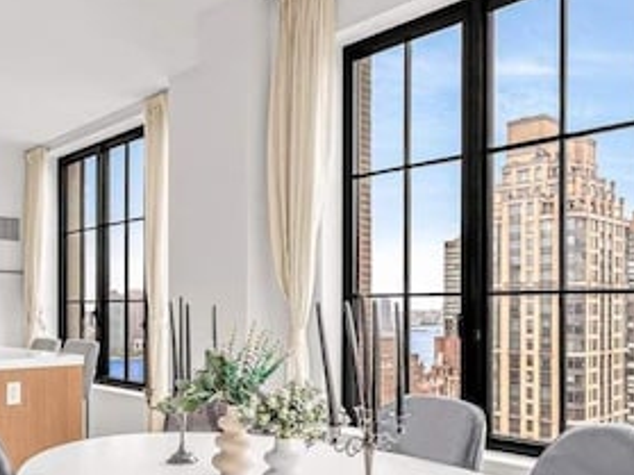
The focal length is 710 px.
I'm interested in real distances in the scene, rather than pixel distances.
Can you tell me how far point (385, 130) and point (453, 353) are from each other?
1245 millimetres

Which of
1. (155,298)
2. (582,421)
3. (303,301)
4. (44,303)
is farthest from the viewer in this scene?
(44,303)

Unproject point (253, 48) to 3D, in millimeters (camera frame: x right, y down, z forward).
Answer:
(-380, -1052, 4187)

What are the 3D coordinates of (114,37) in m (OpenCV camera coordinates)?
(-1.25, -1.20, 4.42)

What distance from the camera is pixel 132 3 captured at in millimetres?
4319

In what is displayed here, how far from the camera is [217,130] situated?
436 centimetres

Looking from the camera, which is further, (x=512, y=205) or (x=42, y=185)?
(x=42, y=185)

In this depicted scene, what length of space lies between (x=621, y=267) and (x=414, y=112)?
1315 mm

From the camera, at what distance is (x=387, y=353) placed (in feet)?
11.9

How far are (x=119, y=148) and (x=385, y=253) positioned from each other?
325cm

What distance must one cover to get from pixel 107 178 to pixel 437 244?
3.67 metres

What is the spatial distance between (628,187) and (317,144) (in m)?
1.49

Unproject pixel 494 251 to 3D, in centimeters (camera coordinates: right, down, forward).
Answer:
(80, 8, 338)

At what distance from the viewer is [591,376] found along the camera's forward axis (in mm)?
3039

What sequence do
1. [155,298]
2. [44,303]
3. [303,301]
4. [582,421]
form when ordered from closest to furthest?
[582,421] → [303,301] → [155,298] → [44,303]

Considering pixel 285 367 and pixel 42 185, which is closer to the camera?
pixel 285 367

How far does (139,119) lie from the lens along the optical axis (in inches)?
230

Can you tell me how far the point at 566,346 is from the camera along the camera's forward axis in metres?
3.12

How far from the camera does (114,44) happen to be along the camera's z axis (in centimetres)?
451

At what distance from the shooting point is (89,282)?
6.41 meters

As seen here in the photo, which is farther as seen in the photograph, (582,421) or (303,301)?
(303,301)

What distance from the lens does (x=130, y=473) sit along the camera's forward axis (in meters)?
1.90

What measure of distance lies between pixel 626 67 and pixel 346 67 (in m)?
1.50
